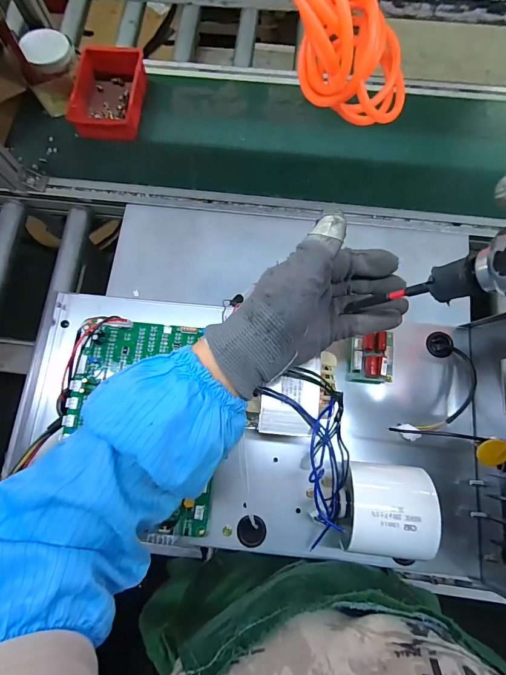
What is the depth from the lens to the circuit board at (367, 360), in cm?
37.6
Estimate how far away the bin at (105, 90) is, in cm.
77.5
